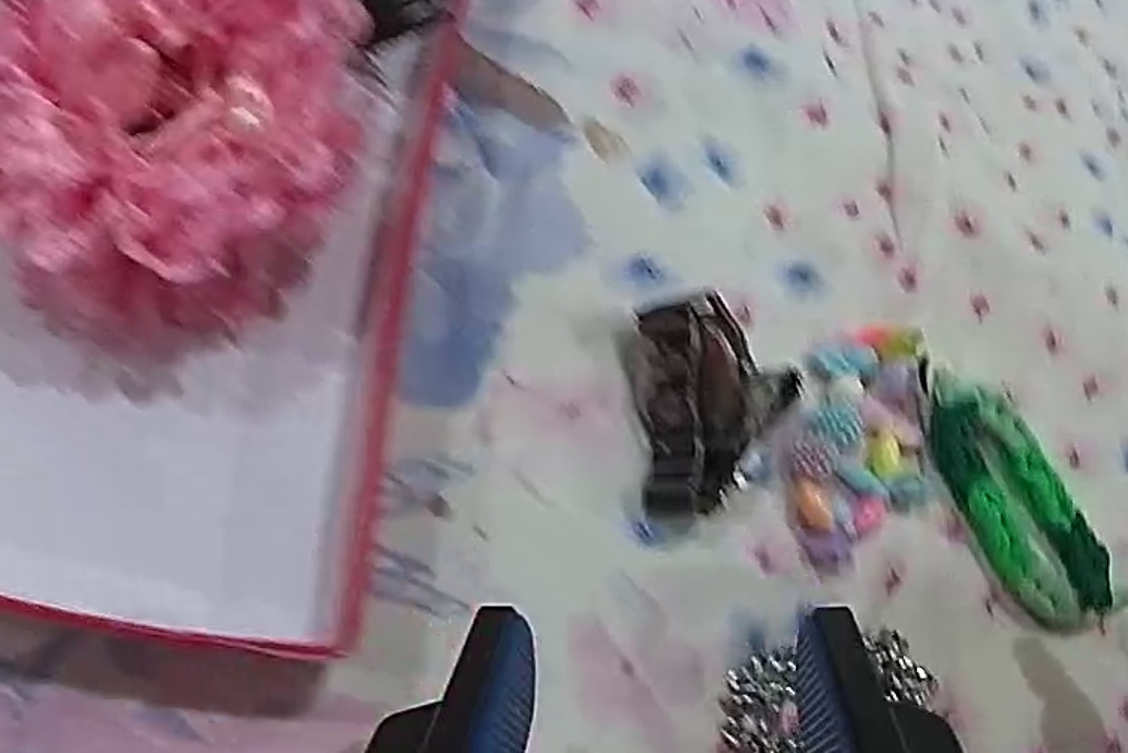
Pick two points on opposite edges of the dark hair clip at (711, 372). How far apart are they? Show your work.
Real size ≈ 4.6 cm
Opposite edges: (700, 292), (729, 495)
Apparent size = √((729 − 700)² + (495 − 292)²) = 205 px
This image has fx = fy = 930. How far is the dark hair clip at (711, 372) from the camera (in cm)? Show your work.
Depth = focal length × real size / apparent size = 930 × 4.6 / 205 = 20.9 cm
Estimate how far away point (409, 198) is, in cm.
17.7
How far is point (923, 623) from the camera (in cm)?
23.1
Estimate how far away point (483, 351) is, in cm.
20.0
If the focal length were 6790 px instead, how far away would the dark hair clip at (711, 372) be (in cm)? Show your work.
Depth = focal length × real size / apparent size = 6790 × 4.6 / 205 = 152.4 cm
